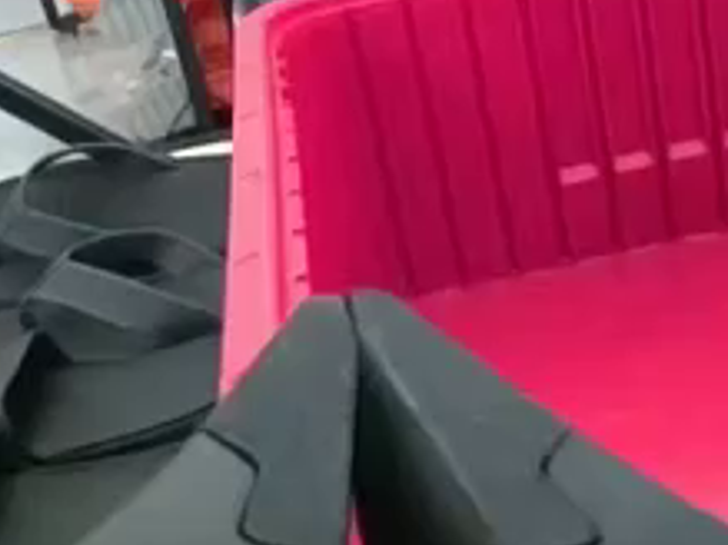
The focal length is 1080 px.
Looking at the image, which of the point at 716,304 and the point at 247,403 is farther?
the point at 716,304

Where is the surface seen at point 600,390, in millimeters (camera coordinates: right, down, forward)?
(116, 57, 566)

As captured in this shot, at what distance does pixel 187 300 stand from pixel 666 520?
0.631 metres

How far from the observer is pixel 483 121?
0.608m

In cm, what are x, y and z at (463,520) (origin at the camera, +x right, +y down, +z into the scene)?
(0.6, 1.5, 6.9)

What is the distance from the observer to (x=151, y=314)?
0.676 metres

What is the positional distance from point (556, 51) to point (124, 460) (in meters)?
0.321

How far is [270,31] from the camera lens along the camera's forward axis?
512 millimetres

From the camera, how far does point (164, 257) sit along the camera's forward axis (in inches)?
29.13

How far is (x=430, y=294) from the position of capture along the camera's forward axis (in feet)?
2.146

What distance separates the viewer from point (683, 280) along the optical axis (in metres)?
0.632

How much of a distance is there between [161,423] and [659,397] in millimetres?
256

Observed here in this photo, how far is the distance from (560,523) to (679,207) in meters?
0.605

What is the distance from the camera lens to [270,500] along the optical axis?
6.5 centimetres

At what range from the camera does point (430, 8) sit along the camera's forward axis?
578mm

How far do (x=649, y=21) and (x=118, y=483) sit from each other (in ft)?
1.228

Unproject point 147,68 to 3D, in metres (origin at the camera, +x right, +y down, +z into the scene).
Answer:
(-0.639, -0.601, 3.078)

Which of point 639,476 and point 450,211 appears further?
point 450,211

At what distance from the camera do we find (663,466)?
51.5 cm

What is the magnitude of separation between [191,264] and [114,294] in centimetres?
6.9
